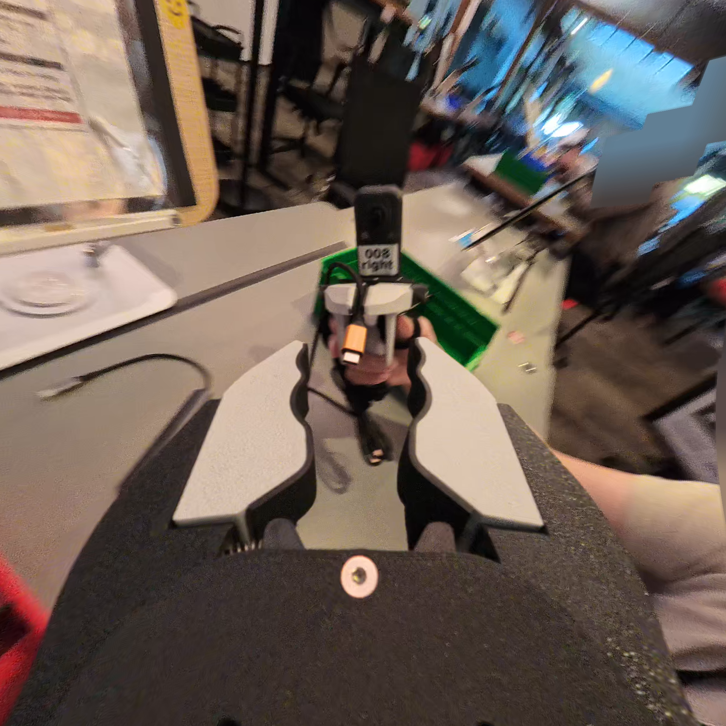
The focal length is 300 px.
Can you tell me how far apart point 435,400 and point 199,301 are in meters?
0.462

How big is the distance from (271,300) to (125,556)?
498mm

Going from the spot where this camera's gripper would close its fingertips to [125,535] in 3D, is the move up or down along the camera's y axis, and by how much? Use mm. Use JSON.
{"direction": "down", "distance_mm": 41}

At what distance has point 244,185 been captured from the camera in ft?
6.147

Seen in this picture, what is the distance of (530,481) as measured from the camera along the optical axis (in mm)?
69

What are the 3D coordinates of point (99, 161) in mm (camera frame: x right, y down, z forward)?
(-237, -181, 274)

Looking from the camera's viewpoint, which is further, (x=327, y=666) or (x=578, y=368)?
(x=578, y=368)

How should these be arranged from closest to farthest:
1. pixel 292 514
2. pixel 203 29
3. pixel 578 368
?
pixel 292 514 → pixel 203 29 → pixel 578 368

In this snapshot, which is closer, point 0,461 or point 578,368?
point 0,461

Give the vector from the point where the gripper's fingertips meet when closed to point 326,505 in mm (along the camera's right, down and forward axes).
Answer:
(-40, 169, 199)

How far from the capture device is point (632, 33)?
3955mm

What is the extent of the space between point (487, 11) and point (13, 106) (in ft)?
23.833

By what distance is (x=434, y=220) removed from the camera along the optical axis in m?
1.208

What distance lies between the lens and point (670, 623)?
0.296 metres

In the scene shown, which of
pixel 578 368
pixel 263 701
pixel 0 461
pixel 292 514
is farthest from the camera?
pixel 578 368

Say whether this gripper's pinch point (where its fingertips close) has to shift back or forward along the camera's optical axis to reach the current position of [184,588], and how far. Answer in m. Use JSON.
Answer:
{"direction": "back", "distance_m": 0.096}

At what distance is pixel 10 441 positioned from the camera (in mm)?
270

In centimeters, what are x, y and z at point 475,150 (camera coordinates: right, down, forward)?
(181.9, -344.0, 492.6)

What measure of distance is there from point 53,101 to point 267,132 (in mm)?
2503

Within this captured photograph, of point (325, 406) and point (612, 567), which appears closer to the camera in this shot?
point (612, 567)

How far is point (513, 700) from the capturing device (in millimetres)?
38

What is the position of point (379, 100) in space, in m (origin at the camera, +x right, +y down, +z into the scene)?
(0.069, -1.073, 1.244)

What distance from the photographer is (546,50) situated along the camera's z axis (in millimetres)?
4283

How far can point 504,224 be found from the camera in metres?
0.743

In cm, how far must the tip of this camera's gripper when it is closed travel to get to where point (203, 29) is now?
255.7
